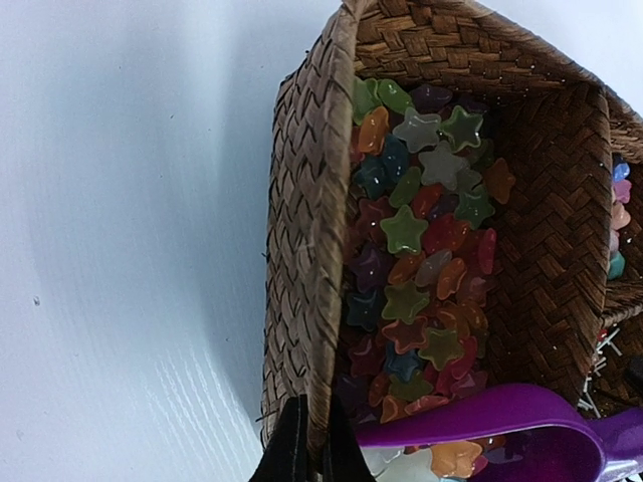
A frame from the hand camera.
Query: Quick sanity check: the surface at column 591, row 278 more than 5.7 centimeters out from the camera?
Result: yes
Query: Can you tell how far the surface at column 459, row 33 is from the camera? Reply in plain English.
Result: Relative to the camera, the surface at column 459, row 33 sits at a depth of 8.7 centimeters.
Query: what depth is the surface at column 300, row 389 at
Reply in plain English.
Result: The distance between the lens and the surface at column 300, row 389 is 8.4 centimeters.
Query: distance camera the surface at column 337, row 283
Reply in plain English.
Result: Measured from the camera, the surface at column 337, row 283 is 6.9 centimeters away.
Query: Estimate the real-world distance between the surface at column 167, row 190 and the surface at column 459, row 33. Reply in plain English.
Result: A string stretched from the surface at column 167, row 190 to the surface at column 459, row 33 would measure 12.5 centimeters.
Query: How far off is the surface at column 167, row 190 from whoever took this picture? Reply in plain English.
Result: Measured from the camera, the surface at column 167, row 190 is 13.4 centimeters away.
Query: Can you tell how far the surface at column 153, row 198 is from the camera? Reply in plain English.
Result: The surface at column 153, row 198 appears at a camera distance of 13.3 centimeters.
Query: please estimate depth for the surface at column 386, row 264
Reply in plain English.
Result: Relative to the camera, the surface at column 386, row 264 sits at a depth of 13.6 centimeters.
